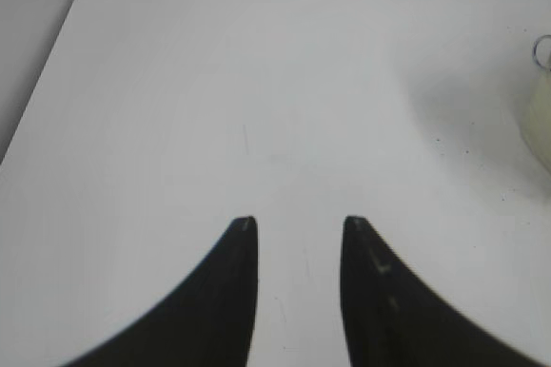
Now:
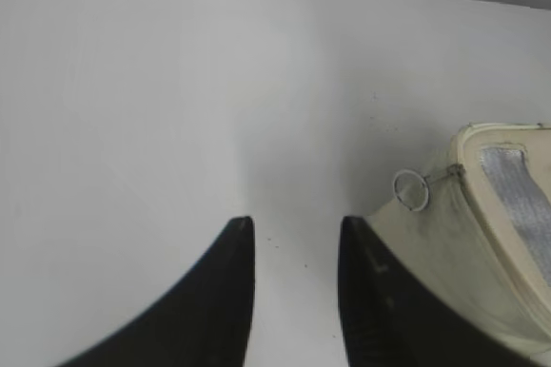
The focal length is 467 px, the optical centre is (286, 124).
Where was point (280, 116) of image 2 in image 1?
[431, 54]
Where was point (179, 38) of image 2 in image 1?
[340, 14]
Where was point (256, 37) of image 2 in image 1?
[403, 3]
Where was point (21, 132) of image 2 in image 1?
[241, 85]
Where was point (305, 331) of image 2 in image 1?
[474, 197]
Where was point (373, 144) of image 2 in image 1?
[525, 64]
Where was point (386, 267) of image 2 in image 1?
on the gripper
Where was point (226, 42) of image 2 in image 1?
[378, 11]
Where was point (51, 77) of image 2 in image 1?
[255, 51]
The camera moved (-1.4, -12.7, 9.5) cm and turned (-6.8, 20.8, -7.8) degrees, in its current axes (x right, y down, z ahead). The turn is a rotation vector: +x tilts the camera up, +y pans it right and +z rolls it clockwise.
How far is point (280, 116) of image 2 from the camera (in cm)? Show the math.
Same point in image 1: (431, 54)
Lens distortion: small
With the camera's turn undone = (431, 54) rotated by (6.8, -20.8, 7.8) degrees = (270, 9)
Shift in y = 9 - 116 = -107 px
Pixels from centre = 9 - 124 = -115 px
Depth = (focal length × move down - pixels from centre × move ahead) / shift = (467 × (-12.7) - (-115) × 9.5) / (-107) = (-5930.9 - (-1092.5)) / (-107) = -4838.4 / (-107) = 45.2 cm
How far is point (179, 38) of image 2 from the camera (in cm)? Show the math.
Same point in image 1: (340, 14)
Lens distortion: small
With the camera's turn undone = (340, 14) rotated by (6.8, -20.8, 7.8) degrees = (187, -53)
Shift in y = -53 - 38 = -91 px
Pixels from centre = -53 - 124 = -177 px
Depth = (focal length × move down - pixels from centre × move ahead) / shift = (467 × (-12.7) - (-177) × 9.5) / (-91) = (-5930.9 - (-1681.5)) / (-91) = -4249.4 / (-91) = 46.7 cm
